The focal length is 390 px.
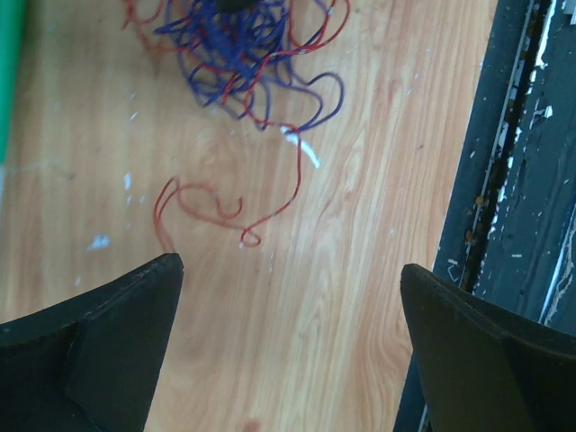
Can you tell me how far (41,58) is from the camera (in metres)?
0.209

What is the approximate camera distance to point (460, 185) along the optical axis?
28.2 centimetres

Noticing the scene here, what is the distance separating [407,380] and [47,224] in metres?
0.281

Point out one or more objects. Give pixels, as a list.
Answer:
- loose red strand (210, 211)

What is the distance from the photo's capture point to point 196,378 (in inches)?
10.58

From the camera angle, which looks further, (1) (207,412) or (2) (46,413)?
(1) (207,412)

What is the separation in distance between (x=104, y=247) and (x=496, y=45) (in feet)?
0.931

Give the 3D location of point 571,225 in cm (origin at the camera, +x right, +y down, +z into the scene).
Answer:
(21.4, 0.7, 28.8)

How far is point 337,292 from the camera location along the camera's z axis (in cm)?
27.1

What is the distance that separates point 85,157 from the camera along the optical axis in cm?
22.4

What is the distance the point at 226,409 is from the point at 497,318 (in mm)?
239

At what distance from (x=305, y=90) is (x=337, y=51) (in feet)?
0.098

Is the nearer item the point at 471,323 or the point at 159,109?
the point at 471,323

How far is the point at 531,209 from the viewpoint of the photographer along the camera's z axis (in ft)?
0.926

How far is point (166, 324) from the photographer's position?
0.134 meters

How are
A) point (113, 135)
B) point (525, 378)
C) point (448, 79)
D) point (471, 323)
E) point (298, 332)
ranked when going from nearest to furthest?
point (525, 378) → point (471, 323) → point (113, 135) → point (448, 79) → point (298, 332)

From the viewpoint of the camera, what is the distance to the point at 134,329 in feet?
0.356

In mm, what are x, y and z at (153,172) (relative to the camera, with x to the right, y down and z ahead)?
(-80, -26, 232)
